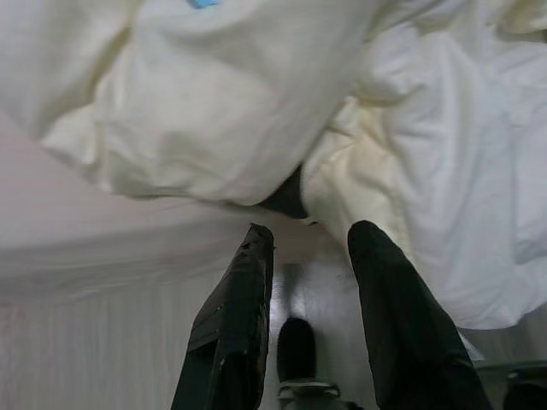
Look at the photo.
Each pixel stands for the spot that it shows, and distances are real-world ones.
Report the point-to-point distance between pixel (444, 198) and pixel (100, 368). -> Around 671 mm
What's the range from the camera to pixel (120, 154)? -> Around 148 mm
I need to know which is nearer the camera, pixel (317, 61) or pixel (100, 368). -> Pixel (317, 61)
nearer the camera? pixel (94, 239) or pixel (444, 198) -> Pixel (444, 198)
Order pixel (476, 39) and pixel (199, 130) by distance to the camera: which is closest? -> Pixel (199, 130)
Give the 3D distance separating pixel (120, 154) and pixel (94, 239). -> Around 116 mm
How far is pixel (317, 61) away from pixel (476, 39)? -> Around 97 mm
